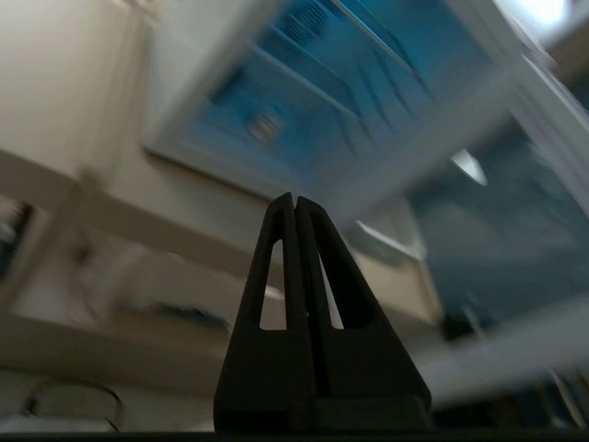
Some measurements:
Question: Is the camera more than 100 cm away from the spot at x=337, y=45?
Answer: Nope.

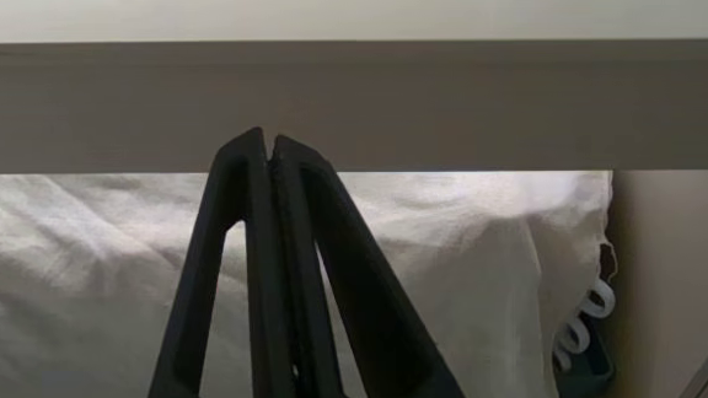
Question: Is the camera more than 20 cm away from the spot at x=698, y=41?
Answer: Yep.

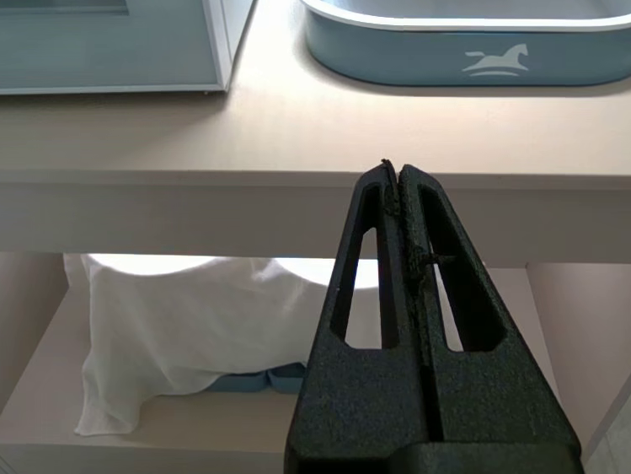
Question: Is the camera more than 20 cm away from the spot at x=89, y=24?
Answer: Yep.

